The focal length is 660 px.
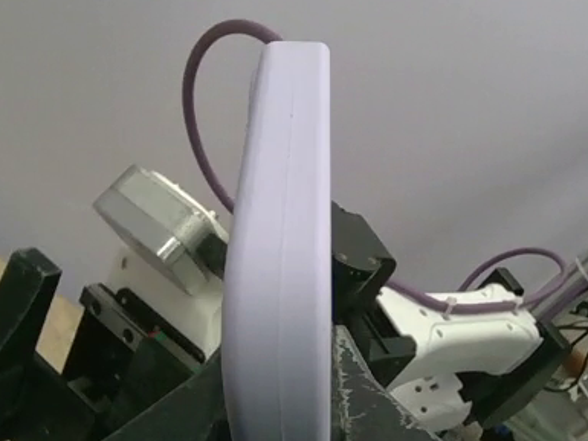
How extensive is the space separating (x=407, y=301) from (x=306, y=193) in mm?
373

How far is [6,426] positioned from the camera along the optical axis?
0.938 ft

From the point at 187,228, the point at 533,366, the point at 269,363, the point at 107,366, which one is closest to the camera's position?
the point at 269,363

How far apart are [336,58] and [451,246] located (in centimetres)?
26.1

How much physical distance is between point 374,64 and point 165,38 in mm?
221

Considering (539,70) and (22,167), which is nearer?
(539,70)

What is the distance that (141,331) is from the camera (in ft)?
0.874

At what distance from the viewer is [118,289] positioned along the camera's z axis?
0.911ft

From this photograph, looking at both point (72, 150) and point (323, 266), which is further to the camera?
point (72, 150)

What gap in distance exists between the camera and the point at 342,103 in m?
0.712

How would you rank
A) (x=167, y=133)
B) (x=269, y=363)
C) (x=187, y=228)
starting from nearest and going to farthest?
(x=269, y=363), (x=187, y=228), (x=167, y=133)

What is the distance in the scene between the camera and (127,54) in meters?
0.701

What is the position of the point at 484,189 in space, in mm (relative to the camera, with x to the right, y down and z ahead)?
(220, -35, 745)

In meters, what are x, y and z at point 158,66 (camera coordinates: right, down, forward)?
(-0.143, -0.164, 0.706)

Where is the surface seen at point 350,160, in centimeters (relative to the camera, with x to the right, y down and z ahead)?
(6.5, -6.7, 73.9)

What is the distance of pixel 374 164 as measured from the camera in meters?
0.738

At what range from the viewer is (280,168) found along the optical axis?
90 millimetres

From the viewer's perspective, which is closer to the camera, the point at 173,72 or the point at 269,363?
the point at 269,363

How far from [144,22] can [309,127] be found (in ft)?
2.106

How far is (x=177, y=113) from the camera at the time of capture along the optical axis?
2.386 ft

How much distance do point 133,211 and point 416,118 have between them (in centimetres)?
52.5

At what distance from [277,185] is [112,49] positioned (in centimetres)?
66.4

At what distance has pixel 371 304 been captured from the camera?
352mm
